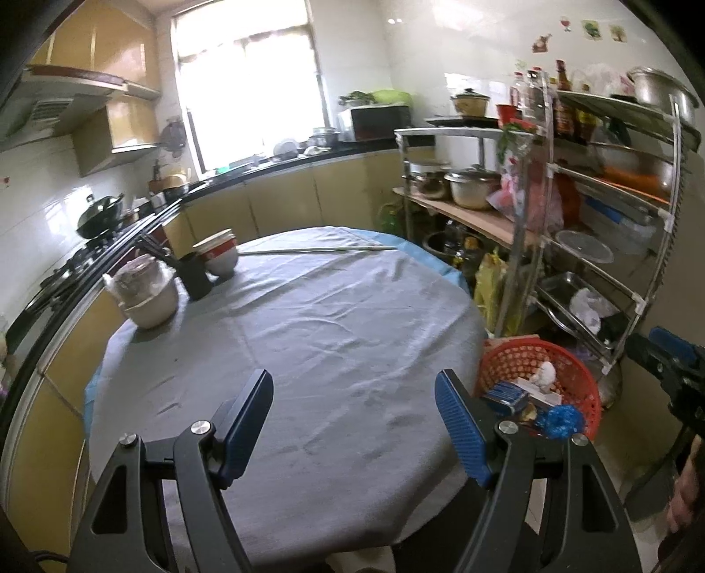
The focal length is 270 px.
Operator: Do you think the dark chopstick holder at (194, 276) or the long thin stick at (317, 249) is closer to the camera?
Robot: dark chopstick holder
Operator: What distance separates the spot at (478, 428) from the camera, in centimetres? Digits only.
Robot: 7.4
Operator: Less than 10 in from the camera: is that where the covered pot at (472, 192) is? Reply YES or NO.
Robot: NO
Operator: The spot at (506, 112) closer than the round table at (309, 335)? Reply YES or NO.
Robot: NO
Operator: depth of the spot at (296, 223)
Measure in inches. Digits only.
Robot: 65.7
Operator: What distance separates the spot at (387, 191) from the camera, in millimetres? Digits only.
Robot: 1713
